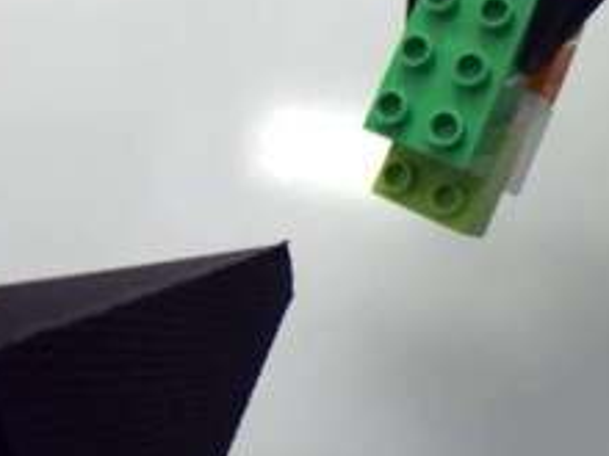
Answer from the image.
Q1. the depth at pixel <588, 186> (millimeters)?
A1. It's 339 mm away.

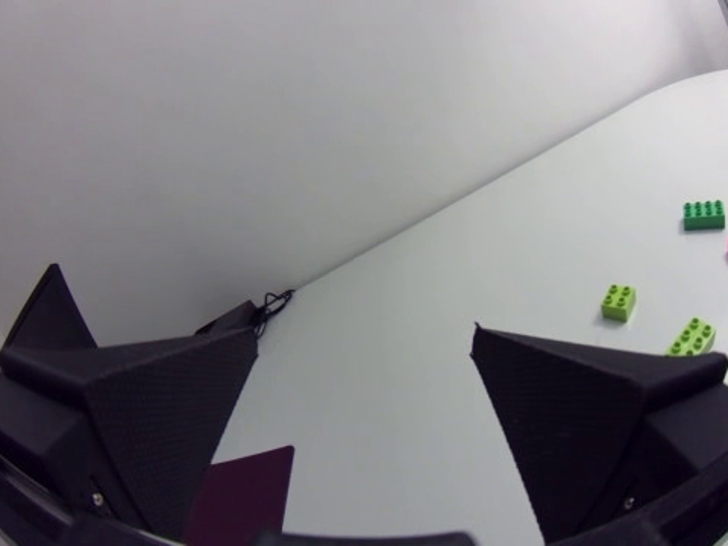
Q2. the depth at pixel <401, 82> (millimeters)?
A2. It's 673 mm away.

